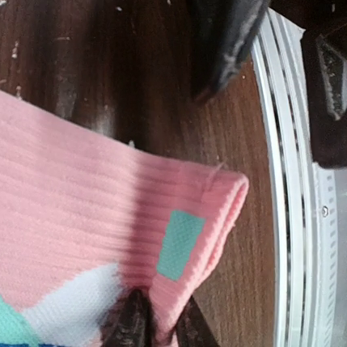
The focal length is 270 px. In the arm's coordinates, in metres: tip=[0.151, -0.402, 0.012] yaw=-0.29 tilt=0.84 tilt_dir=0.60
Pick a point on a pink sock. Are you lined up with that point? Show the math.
Pink sock: at (53, 217)
Where the gripper would land if lowered vertically: (156, 300)
Offset right in the picture ~ -0.039 m
Offset up in the picture ~ 0.032 m
Picture right, in the arm's axes = (cos(yaw), sin(yaw)) = (cos(-0.29), sin(-0.29)) = (0.958, -0.286)
Picture up, in the arm's axes = (-sin(yaw), cos(yaw)) = (0.286, 0.958)
Move = offset right * picture right + offset up * picture up = -0.039 * (0.958, -0.286) + 0.032 * (0.286, 0.958) = (-0.028, 0.042) m
New position = tip + move = (0.151, -0.402) + (-0.028, 0.042) = (0.123, -0.360) m
Distance to move = sqrt((-0.028)**2 + 0.042**2) = 0.050 m
Lined up (within 0.02 m)? 0.050 >= 0.02, so no
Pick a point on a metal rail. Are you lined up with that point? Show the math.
Metal rail: at (296, 201)
Where the gripper would land if lowered vertically: (156, 300)
Offset right in the picture ~ 0.133 m
Offset up in the picture ~ 0.041 m
Picture right, in the arm's axes = (cos(yaw), sin(yaw)) = (cos(-0.29), sin(-0.29)) = (0.958, -0.286)
Picture up, in the arm's axes = (-sin(yaw), cos(yaw)) = (0.286, 0.958)
Move = offset right * picture right + offset up * picture up = 0.133 * (0.958, -0.286) + 0.041 * (0.286, 0.958) = (0.139, 0.001) m
New position = tip + move = (0.151, -0.402) + (0.139, 0.001) = (0.290, -0.401) m
Distance to move = sqrt(0.139**2 + 0.001**2) = 0.139 m
Lined up (within 0.02 m)? 0.139 >= 0.02, so no
